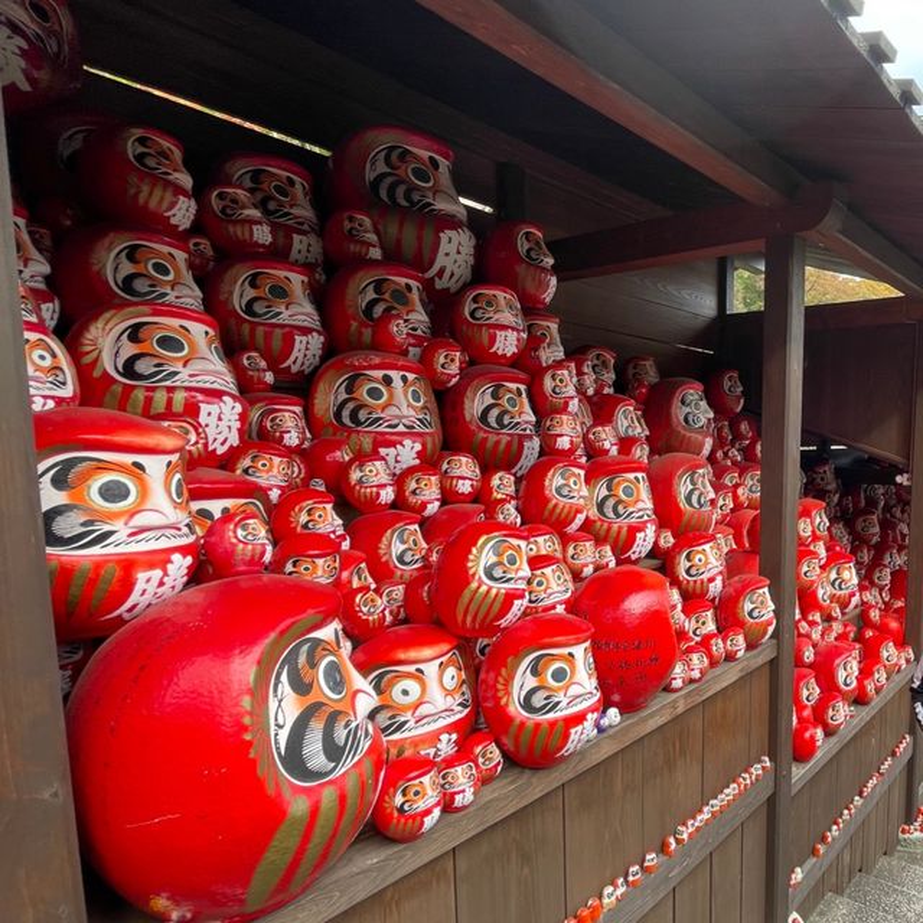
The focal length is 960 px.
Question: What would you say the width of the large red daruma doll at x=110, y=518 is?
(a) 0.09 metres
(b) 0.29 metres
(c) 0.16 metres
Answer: (b)

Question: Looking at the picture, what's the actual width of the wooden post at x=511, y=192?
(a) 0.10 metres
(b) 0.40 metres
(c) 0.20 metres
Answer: (a)

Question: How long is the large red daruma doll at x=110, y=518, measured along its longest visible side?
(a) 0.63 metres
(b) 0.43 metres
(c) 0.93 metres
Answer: (b)

